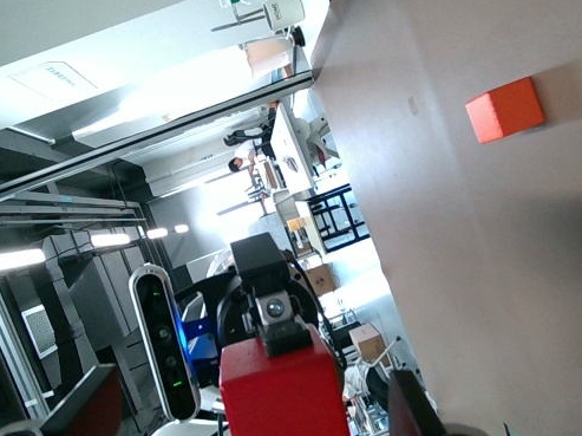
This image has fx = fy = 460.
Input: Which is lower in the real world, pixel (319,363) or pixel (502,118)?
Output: It's pixel (502,118).
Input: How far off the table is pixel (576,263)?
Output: It's 0.0 centimeters up.
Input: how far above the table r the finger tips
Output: The tips are 32.7 centimeters up.
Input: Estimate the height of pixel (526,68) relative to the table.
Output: It's 0.0 centimeters up.
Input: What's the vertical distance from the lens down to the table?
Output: It's 30.5 centimeters up.
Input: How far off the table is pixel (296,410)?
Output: Its height is 32.8 centimeters.
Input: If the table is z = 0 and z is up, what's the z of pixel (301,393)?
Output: Its height is 32.0 centimeters.
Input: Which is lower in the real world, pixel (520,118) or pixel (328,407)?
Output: Pixel (520,118) is lower.
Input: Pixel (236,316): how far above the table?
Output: It's 35.4 centimeters up.
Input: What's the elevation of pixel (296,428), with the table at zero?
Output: Its height is 33.1 centimeters.
